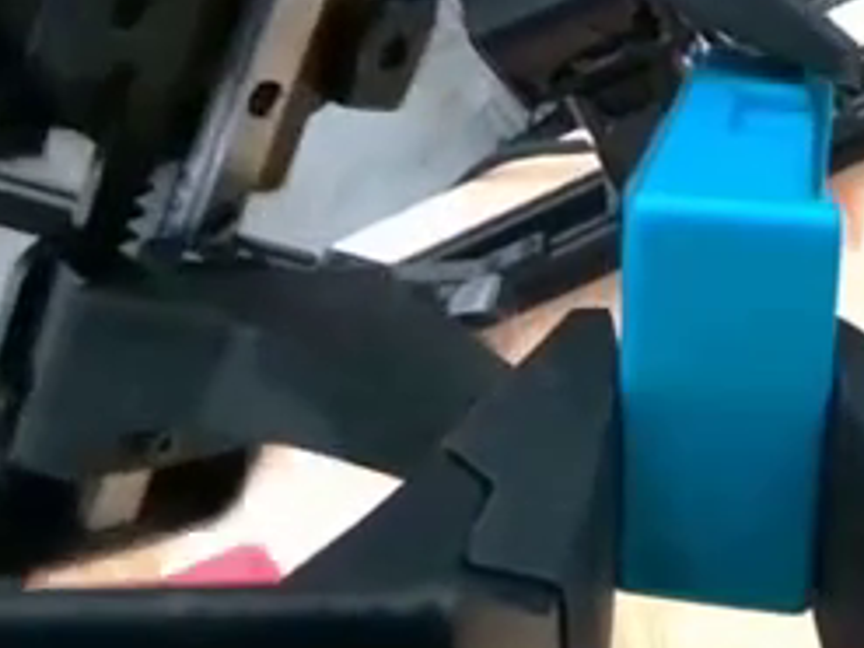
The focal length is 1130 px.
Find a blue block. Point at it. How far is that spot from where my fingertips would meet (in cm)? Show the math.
Where the fingertips would meet: at (696, 354), depth ≈ 10.9 cm
Blue block: at (732, 236), depth ≈ 8.0 cm
Forward = object depth − fingertip depth = 8.0 − 10.9 = -2.9 cm
Right of the fingertips ≈ 0.0 cm
Down from the fingertips ≈ -1.3 cm
Distance = √(forward² + right² + down²) = √((-2.9)² + 0.0² + (-1.3)²) = 3.2 cm
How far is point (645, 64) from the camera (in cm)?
49.4
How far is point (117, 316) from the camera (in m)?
0.14
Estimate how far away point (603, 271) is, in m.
0.52
